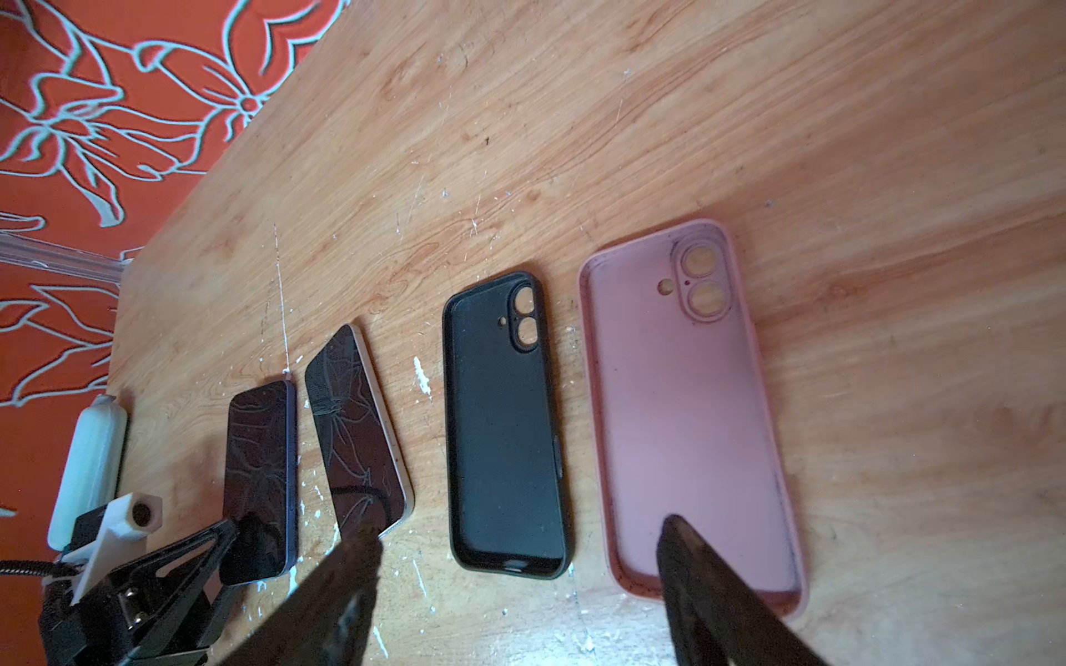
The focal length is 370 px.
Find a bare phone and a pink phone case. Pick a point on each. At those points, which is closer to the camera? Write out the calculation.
Bare phone: at (372, 493), depth ~ 25.2 cm
Pink phone case: at (686, 447), depth ~ 16.5 cm
Depths: 16.5 < 25.2
Answer: pink phone case
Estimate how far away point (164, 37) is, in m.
0.436
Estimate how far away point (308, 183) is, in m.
0.391
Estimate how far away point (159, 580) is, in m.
0.273
